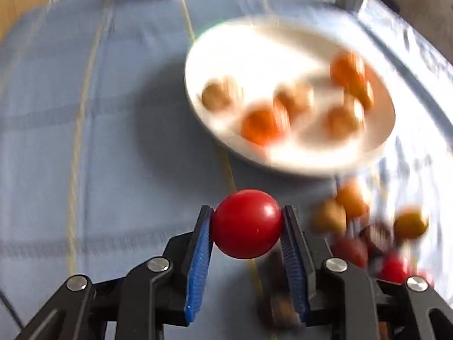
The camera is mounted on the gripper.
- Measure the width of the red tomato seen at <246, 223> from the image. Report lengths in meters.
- About 0.030 meters, judging by the image.
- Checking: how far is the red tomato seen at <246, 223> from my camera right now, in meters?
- Somewhere near 0.105 meters.
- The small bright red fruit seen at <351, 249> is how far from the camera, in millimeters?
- Its depth is about 193 millimeters.
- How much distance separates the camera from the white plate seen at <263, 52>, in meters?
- Looks like 0.362 meters.
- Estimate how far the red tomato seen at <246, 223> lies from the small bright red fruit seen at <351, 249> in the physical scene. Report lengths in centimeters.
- I get 13.1 centimeters.
